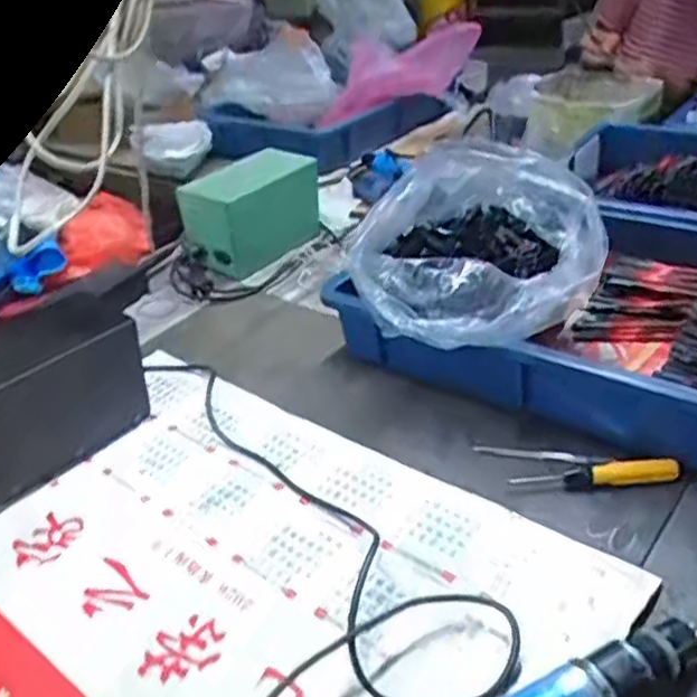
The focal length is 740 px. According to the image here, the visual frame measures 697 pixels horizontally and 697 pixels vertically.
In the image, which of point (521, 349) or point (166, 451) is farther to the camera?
point (166, 451)

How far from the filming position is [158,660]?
1.552 feet

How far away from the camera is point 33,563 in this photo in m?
0.56

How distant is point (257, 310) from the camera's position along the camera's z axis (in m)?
0.88

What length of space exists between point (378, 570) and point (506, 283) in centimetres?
26.5

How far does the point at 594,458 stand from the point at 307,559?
0.24 metres

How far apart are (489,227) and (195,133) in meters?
0.71

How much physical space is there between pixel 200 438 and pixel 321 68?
86.9 centimetres

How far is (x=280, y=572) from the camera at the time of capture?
1.719ft

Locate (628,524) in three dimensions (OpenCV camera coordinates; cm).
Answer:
(19.8, 12.4, 52.2)

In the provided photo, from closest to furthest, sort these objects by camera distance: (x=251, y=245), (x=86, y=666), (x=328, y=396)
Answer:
1. (x=86, y=666)
2. (x=328, y=396)
3. (x=251, y=245)

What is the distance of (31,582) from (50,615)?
4.1 centimetres

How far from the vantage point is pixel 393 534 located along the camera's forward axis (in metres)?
0.54

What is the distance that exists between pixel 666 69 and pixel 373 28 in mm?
960

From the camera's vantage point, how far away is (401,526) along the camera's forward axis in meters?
0.55

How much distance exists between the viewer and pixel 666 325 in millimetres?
722

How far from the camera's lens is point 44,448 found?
643 mm

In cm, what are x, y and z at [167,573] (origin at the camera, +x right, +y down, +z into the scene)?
(-13.1, 16.3, 53.6)

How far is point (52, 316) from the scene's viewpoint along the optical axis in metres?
0.65

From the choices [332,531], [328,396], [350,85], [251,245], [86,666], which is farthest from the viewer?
[350,85]

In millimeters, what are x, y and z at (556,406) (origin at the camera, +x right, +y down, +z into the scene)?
(168, 47, 597)

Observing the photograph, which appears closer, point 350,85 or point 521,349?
point 521,349

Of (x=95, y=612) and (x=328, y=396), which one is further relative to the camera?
(x=328, y=396)
